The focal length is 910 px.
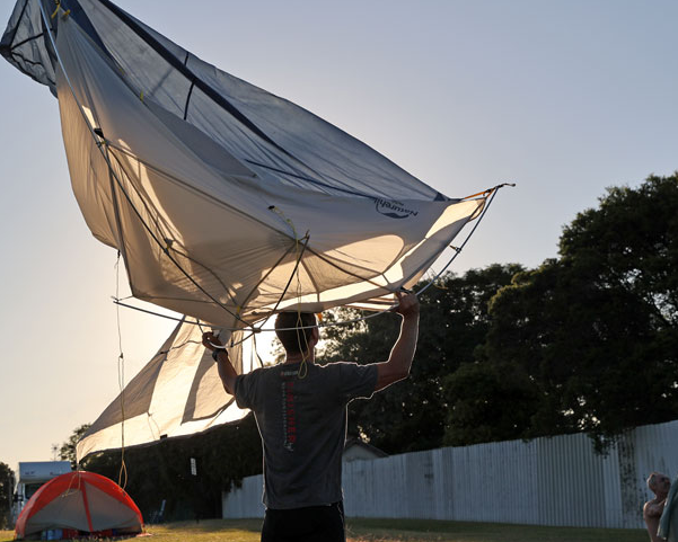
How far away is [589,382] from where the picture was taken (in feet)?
66.8

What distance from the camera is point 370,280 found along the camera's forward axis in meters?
4.98

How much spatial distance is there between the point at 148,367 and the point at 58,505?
12.3 m

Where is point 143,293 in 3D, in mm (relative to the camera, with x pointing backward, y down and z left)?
(-5170, 129, 1114)

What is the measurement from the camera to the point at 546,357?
21.6 m

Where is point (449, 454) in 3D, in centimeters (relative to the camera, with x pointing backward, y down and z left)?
(-2796, 563, -338)

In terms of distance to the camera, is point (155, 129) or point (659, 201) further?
point (659, 201)

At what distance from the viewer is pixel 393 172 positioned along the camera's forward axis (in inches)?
232

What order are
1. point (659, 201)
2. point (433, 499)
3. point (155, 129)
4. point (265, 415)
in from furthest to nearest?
point (433, 499) > point (659, 201) > point (155, 129) > point (265, 415)

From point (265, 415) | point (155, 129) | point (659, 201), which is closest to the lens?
point (265, 415)

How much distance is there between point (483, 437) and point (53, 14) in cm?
2671

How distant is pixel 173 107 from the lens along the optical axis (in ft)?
19.5

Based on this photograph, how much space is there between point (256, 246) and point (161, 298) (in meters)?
0.71

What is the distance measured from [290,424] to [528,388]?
21.0m

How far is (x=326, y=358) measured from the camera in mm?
42453

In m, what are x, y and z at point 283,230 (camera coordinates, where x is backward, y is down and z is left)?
(-4.74, -0.21, 0.29)

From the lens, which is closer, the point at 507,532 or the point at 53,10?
the point at 53,10

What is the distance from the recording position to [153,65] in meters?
5.95

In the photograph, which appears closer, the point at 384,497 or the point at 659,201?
the point at 659,201

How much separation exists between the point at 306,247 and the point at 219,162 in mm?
801

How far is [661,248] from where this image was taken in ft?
69.0

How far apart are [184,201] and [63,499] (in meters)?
14.2

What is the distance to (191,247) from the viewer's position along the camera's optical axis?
500 cm
